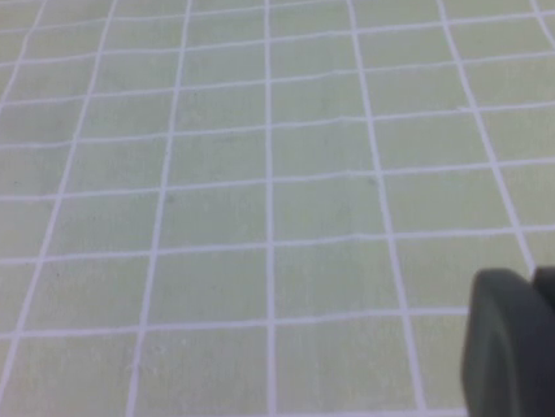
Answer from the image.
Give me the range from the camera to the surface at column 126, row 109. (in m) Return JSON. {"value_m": 0.429}
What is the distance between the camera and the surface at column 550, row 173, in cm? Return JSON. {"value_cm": 36.2}
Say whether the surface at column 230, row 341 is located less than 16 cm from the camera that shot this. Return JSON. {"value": false}
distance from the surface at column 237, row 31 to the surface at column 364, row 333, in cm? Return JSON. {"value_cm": 24.2}
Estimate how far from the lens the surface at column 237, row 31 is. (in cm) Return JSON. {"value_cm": 48.1}
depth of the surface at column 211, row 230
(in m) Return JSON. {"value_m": 0.353}
